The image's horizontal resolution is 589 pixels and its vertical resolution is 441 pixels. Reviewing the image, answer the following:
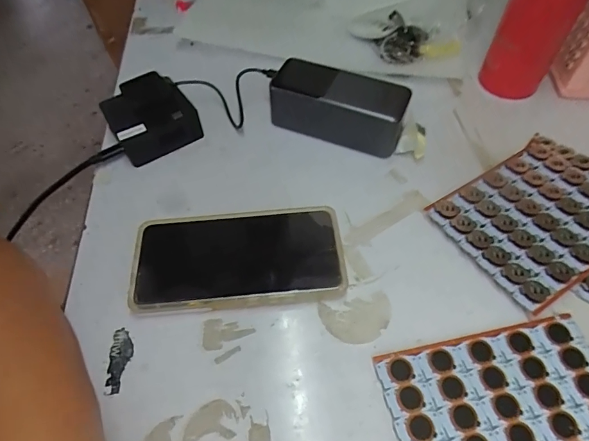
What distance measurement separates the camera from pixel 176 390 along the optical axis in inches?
10.94

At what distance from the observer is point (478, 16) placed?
20.21 inches

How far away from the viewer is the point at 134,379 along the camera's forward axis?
0.924ft

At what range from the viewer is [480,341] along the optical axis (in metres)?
0.291

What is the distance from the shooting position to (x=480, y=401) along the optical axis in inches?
10.57

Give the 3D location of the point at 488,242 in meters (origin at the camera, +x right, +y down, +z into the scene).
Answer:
(0.158, 0.018, 0.328)

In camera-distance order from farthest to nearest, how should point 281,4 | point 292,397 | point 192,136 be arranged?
point 281,4
point 192,136
point 292,397

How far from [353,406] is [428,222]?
0.165 m

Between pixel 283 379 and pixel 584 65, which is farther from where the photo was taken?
pixel 584 65

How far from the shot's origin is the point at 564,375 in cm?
27.7

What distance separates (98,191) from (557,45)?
0.485m

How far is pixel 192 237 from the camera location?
344mm

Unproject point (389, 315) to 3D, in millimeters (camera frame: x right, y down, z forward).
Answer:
(72, 72, 306)

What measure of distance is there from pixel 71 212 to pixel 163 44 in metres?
1.002

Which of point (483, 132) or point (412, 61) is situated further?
point (412, 61)

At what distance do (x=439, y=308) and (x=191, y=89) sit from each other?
0.323m

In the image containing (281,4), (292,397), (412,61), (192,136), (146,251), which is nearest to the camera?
(292,397)

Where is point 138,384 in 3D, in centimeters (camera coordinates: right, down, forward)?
(-10.9, 11.4, 28.0)

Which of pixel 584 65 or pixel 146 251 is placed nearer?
pixel 146 251

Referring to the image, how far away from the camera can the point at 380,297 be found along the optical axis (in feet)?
1.028

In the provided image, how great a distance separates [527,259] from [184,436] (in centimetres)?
28.6

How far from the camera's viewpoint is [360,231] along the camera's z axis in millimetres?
349

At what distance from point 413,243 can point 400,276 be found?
0.033 metres
